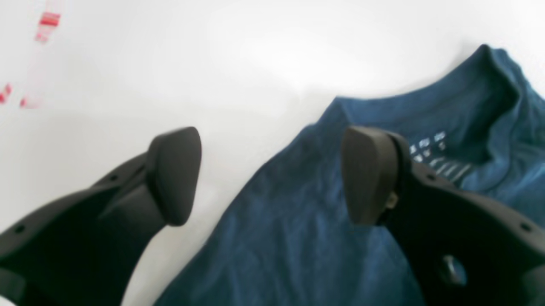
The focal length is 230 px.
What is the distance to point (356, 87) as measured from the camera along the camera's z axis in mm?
144

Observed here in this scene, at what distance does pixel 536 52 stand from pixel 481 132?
102 millimetres

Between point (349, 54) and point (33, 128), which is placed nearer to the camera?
point (33, 128)

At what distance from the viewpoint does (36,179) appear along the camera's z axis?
3.94 inches

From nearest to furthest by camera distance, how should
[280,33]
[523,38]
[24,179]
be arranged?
[24,179] → [280,33] → [523,38]

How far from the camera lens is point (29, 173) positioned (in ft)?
0.327

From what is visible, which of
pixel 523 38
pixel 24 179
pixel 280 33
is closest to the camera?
pixel 24 179

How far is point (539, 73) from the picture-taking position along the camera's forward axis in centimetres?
18.8

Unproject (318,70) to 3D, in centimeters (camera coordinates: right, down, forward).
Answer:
(2.5, -5.1, 13.9)

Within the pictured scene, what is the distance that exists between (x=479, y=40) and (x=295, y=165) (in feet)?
0.577

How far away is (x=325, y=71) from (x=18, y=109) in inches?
6.06

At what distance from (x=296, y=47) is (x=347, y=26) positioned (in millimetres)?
38

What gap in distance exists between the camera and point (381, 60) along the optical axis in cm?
14.9

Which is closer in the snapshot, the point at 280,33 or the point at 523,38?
the point at 280,33

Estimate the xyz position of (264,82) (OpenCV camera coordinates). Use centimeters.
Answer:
(-0.7, -4.1, 13.1)

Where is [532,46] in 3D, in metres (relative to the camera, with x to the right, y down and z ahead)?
(0.213, -0.091, 0.188)

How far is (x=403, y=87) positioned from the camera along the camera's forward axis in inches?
6.00

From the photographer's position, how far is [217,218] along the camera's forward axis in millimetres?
120

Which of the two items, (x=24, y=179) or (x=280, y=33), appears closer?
(x=24, y=179)

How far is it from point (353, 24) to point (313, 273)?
0.152m

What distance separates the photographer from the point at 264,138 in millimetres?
129

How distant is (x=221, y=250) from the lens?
118mm
